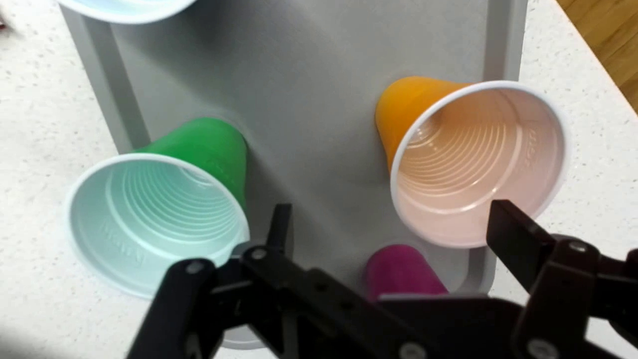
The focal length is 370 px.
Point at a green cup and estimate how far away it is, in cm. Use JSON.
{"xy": [215, 144], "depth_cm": 21.4}
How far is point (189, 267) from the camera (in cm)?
10.7
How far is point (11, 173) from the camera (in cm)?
29.2
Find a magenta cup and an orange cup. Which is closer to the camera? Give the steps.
Magenta cup: pixel (401, 271), depth ≈ 30.6 cm
Orange cup: pixel (413, 109), depth ≈ 19.0 cm
Compare the depths: 19.0 < 30.6
Closer: orange cup
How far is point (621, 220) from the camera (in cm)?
34.4
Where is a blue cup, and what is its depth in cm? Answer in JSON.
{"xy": [129, 15], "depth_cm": 16.3}
